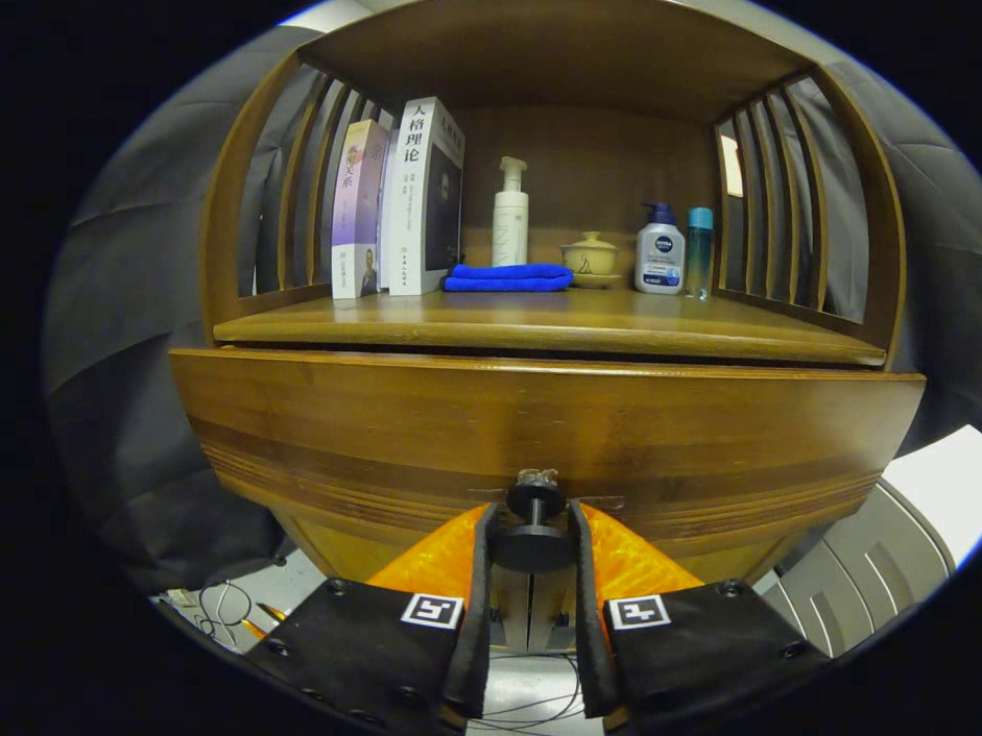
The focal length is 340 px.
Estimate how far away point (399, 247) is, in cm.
29.6
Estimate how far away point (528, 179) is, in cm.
43.5
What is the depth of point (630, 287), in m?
0.464
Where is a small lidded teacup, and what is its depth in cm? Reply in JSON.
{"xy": [590, 254], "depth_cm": 39.0}
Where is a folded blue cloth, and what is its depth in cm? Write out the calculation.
Position in the image: (507, 278)
Opposite edges: (447, 278), (573, 278)
Size in the image = 573 − 447 = 126 px
True size ≈ 13.3 cm
Depth = focal length × true size ÷ size in the image = 340 × 13.3 ÷ 126 = 35.9 cm
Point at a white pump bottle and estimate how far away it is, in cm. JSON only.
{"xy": [510, 215], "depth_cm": 36.7}
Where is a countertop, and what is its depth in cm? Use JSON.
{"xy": [545, 324], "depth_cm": 16.8}
